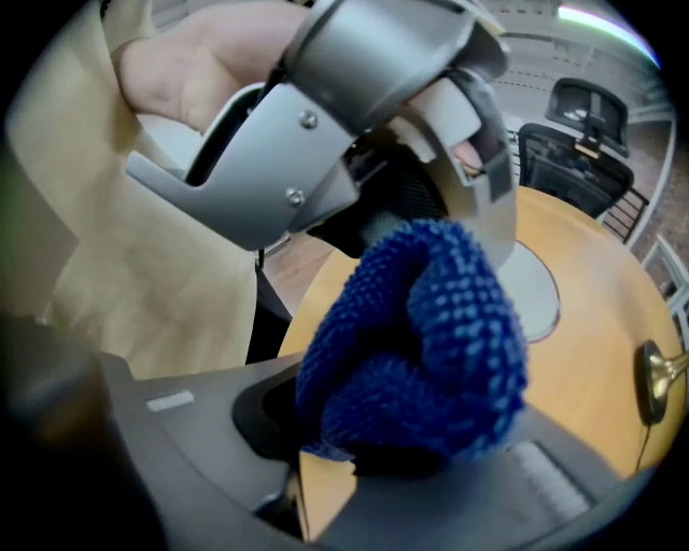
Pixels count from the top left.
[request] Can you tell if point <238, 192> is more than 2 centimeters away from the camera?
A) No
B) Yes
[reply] B
